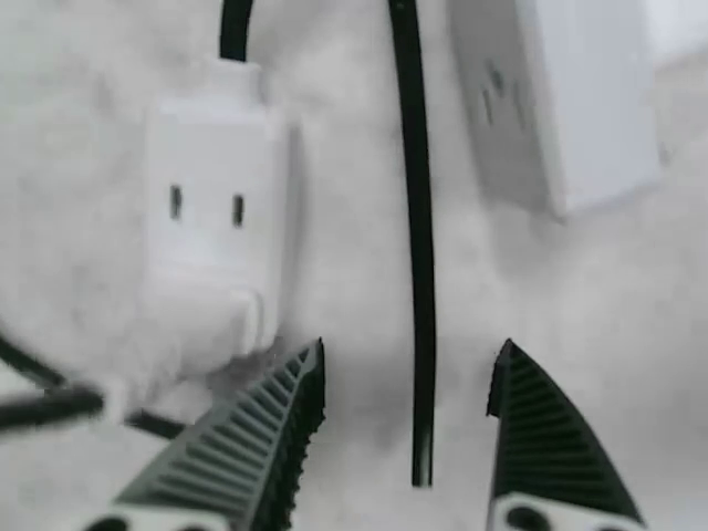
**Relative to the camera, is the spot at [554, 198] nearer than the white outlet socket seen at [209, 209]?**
Yes

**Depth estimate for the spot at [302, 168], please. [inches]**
4.7 inches

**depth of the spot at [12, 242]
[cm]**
12.8 centimeters

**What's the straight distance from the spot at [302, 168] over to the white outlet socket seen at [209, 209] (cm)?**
2.4 centimeters

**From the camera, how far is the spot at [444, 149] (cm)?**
11.6 centimeters

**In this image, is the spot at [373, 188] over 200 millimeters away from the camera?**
No

